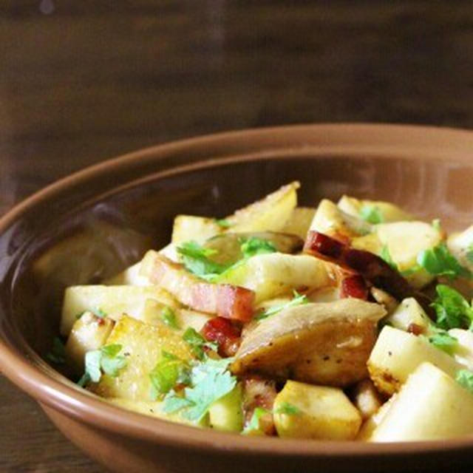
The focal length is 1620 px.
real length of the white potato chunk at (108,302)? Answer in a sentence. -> My estimate is 3.5 centimetres.
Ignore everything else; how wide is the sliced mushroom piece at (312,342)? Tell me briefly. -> Best guess: 2.3 centimetres.
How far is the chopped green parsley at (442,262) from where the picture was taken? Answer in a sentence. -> It's 51.6 centimetres away.
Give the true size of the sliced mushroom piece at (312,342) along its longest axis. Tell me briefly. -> close to 4.1 centimetres
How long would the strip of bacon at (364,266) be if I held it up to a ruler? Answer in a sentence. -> That's around 4.4 centimetres.
